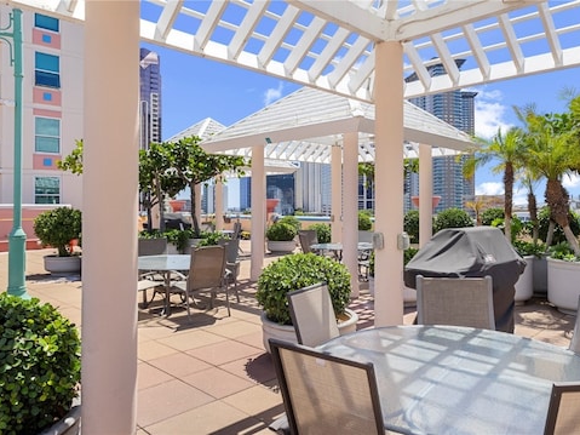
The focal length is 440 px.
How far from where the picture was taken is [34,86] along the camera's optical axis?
18297mm

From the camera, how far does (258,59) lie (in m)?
5.22

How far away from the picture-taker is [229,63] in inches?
195

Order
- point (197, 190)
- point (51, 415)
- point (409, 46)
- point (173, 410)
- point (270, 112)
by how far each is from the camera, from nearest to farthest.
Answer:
point (51, 415) → point (173, 410) → point (409, 46) → point (270, 112) → point (197, 190)

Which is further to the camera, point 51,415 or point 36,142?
point 36,142

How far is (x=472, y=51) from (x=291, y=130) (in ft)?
10.6

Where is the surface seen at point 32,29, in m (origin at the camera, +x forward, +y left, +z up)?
(18.01, 10.04, 7.34)

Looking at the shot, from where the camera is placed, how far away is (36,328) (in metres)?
2.36

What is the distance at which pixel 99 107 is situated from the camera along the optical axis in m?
2.36

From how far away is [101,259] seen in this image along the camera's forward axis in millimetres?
2362

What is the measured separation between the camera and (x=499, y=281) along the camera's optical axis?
405 centimetres

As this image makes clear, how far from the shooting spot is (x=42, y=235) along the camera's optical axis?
10.0m

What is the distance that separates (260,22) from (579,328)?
4.21 metres

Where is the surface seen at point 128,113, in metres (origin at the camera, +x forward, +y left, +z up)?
(2.42, 0.85, 0.55)

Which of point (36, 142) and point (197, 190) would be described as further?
point (36, 142)

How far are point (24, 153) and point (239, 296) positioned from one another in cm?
1446

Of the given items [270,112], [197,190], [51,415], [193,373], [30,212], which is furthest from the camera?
[30,212]

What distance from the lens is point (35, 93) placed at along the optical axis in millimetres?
18310

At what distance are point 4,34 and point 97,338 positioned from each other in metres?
6.45

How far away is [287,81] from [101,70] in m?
3.49

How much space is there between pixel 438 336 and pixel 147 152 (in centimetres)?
863

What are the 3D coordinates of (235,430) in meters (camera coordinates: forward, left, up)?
(3.03, 0.37, -1.45)
